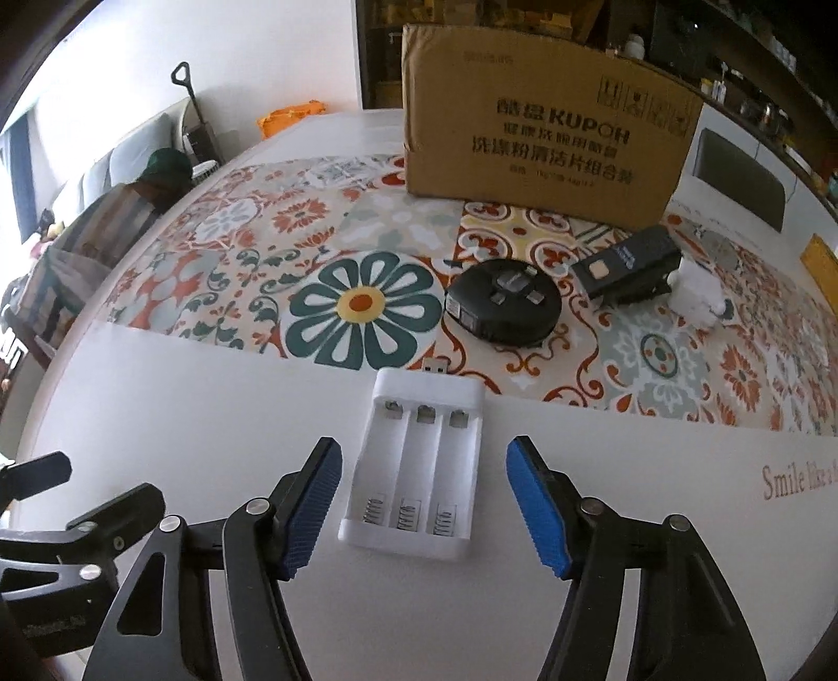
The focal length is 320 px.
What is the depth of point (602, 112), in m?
0.151
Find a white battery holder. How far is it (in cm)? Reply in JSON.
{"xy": [414, 481], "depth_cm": 11.8}
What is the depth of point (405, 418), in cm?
13.2
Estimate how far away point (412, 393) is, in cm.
13.1
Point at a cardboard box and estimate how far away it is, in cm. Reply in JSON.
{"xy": [533, 121], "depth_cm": 17.3}
